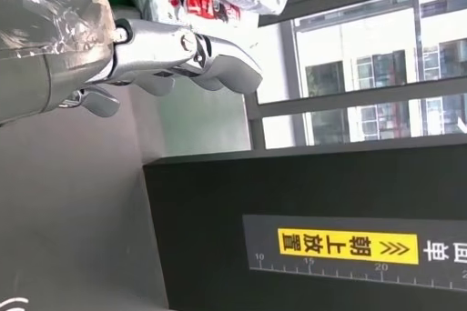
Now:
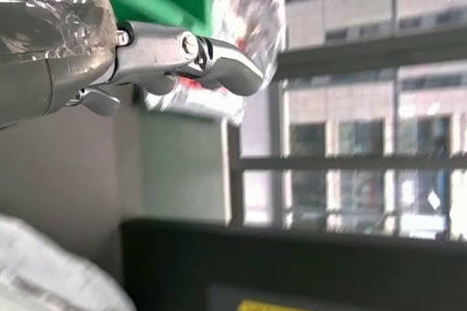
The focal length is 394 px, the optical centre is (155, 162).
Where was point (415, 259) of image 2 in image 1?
out of view
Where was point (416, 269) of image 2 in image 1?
out of view
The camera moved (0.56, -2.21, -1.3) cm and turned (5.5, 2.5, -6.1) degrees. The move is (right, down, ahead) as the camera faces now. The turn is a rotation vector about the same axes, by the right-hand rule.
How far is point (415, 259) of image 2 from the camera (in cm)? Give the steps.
Same point in image 1: out of view, so can't triangulate
Depth ≈ 24.1 cm
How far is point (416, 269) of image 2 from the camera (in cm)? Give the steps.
Same point in image 1: out of view, so can't triangulate
Depth ≈ 24.1 cm
